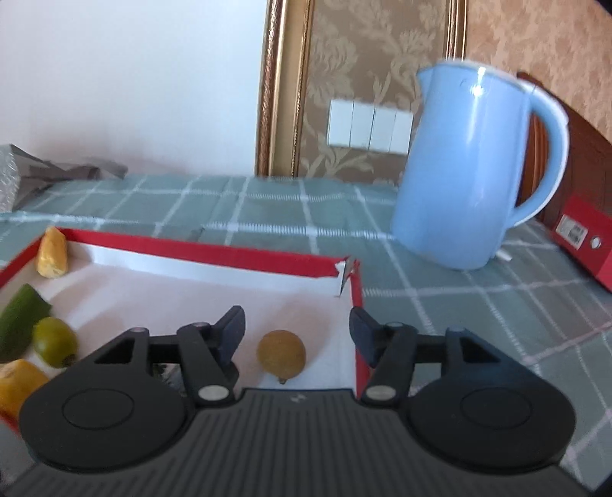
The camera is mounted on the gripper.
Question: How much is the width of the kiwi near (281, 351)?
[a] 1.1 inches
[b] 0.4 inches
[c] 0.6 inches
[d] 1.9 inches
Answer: [a] 1.1 inches

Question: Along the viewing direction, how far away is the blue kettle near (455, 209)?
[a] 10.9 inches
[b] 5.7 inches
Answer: [a] 10.9 inches

